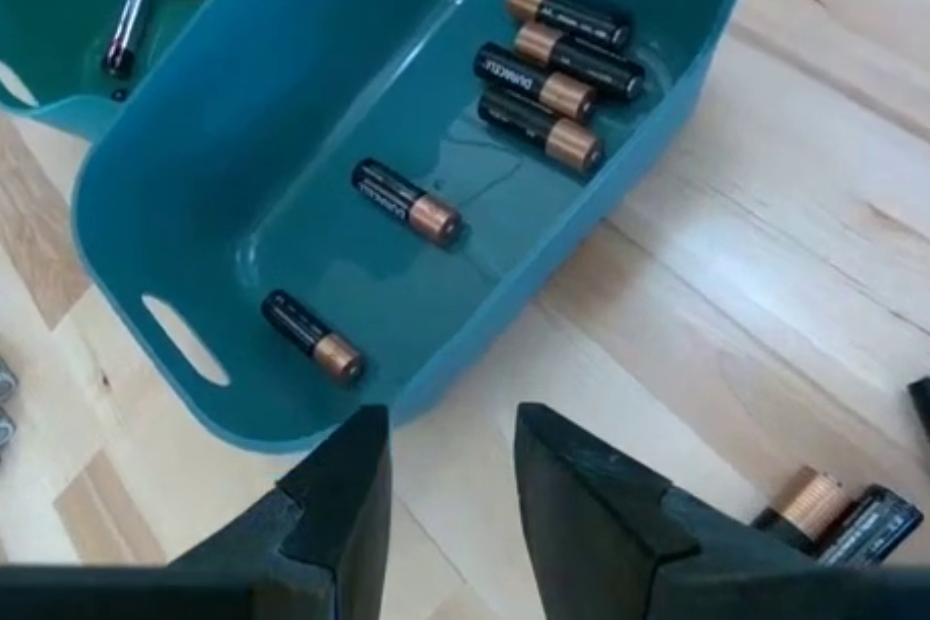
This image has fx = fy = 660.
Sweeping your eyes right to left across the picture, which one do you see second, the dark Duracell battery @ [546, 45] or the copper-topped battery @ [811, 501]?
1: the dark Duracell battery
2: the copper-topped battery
1
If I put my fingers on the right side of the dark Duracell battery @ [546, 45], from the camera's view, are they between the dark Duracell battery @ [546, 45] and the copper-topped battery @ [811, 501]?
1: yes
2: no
1
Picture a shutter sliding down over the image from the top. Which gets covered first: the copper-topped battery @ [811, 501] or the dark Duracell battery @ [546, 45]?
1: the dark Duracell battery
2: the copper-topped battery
1
